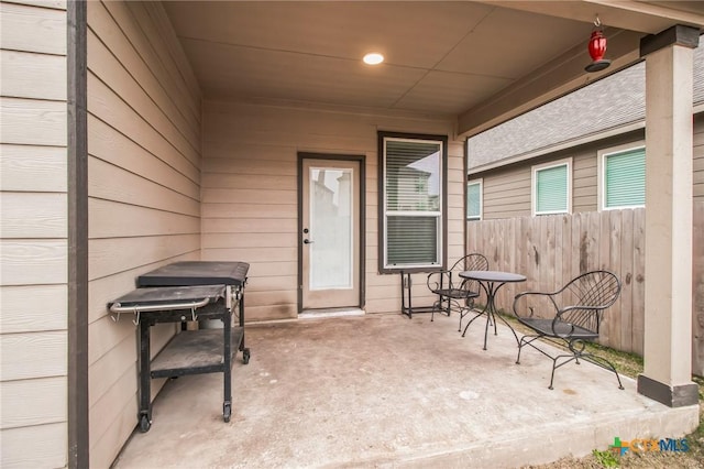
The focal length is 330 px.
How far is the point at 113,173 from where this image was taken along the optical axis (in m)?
1.53

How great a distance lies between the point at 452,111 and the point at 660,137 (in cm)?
251

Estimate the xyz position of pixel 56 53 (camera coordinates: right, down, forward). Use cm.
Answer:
(-109, -67, 121)

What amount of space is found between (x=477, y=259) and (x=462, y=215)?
910 mm

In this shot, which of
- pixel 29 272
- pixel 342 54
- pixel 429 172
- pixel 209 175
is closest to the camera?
pixel 29 272

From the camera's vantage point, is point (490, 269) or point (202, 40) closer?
point (202, 40)

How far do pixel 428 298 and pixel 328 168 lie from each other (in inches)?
84.5

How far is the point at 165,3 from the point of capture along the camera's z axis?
7.11 ft

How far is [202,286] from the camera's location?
1.87 meters

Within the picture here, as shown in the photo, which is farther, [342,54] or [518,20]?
[342,54]

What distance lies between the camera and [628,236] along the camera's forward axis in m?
3.09

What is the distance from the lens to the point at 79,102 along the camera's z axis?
125cm

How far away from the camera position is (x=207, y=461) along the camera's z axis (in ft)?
4.92

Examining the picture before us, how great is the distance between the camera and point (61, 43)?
3.97 feet

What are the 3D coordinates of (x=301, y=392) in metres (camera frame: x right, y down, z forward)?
(-0.33, 1.05, 2.16)

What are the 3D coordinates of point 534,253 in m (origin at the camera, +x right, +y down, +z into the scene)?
(2.33, 0.25, 4.17)

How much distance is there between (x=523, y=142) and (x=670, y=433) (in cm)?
581

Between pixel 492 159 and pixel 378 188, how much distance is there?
14.1ft

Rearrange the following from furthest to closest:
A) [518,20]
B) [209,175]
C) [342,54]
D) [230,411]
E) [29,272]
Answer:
[209,175] → [342,54] → [518,20] → [230,411] → [29,272]

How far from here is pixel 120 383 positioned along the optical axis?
5.23 ft

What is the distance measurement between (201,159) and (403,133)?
2.47m

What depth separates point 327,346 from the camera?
9.90 feet
